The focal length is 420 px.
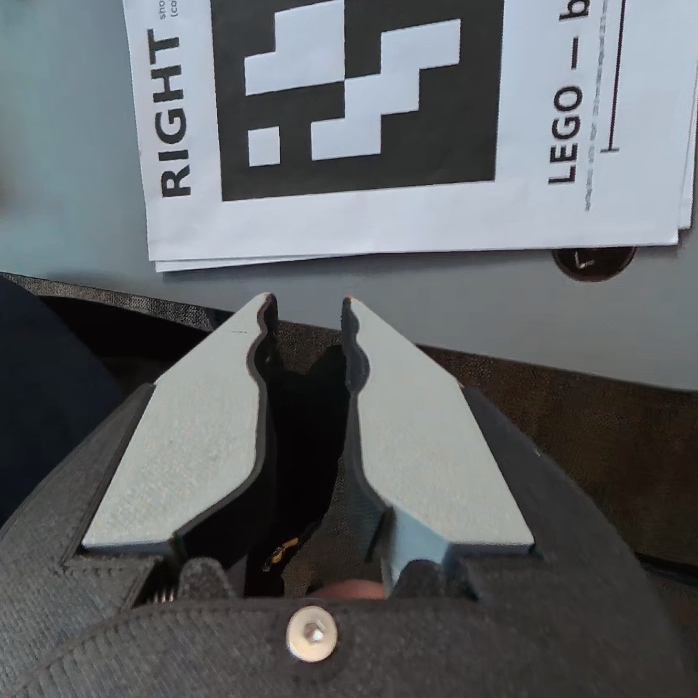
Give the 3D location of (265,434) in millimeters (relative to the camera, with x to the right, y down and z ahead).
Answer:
(-17, 17, 81)

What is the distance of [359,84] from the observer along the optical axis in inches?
8.61

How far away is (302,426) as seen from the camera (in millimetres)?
373

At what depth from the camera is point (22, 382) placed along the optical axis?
21.1 cm

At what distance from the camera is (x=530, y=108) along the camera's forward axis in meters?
0.207

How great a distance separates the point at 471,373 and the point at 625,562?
89.4 centimetres

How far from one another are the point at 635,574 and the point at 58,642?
7.8 cm

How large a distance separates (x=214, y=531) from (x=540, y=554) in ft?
0.162

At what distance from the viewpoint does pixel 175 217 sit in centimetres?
25.2

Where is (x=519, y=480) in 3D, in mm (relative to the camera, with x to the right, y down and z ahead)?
(29, 23, 77)

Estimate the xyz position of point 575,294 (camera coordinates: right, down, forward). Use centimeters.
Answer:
(11.0, -2.7, 22.0)

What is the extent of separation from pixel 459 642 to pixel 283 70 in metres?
0.258

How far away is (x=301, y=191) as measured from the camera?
23.5 cm

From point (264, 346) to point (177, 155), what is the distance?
0.647 feet

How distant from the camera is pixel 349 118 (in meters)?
0.223

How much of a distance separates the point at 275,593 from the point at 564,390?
76.1 cm

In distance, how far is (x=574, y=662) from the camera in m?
0.051

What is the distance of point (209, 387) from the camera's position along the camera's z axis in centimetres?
9.1
